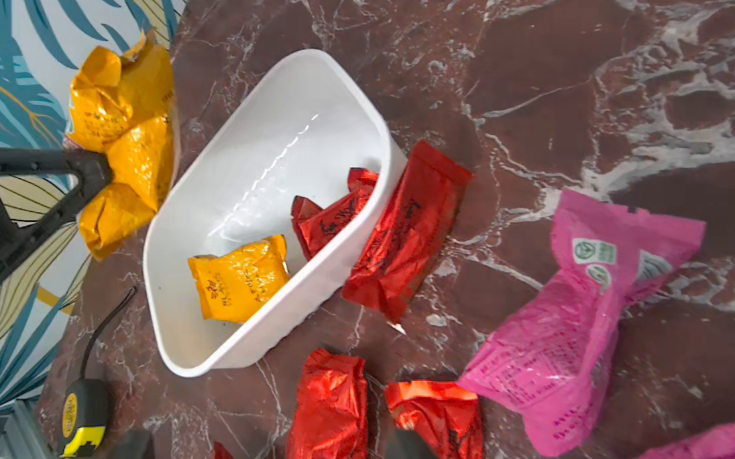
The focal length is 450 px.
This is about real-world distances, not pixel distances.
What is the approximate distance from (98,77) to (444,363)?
0.25m

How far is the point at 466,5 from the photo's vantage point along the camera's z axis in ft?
1.18

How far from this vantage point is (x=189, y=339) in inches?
14.46

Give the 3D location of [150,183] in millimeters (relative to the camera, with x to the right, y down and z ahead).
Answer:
(-106, -21, 202)

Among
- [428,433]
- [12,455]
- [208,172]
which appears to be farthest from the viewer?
[12,455]

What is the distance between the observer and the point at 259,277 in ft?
1.13

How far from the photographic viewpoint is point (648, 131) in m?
0.28

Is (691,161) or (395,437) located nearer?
(395,437)

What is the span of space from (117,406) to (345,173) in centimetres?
35.2

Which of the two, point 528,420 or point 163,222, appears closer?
point 528,420

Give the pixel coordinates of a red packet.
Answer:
[330, 219]

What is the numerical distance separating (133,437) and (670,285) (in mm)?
258

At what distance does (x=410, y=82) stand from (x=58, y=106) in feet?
1.66

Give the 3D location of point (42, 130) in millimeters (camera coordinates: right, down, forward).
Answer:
(-452, -128, 543)

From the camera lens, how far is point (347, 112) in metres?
0.39

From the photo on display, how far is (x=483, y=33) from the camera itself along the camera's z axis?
1.138 feet

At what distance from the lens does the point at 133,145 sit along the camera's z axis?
19.7 cm

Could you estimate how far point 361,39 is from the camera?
0.41 m
